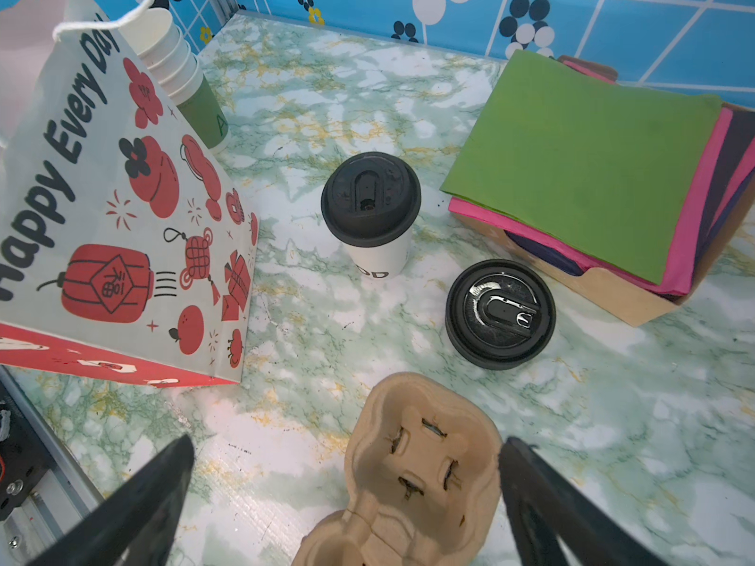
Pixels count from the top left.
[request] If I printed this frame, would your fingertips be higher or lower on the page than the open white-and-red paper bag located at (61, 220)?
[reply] In the frame, the fingertips appear lower than the open white-and-red paper bag located at (61, 220).
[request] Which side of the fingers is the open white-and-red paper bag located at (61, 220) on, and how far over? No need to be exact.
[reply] Roughly 6 inches to the left.
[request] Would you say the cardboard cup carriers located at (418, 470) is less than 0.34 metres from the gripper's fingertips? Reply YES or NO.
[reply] YES.
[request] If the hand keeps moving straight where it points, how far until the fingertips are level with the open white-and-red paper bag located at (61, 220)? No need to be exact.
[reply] Approximately 4 inches.
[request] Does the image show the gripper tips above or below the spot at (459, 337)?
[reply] The gripper tips appear below the spot at (459, 337) in the image.
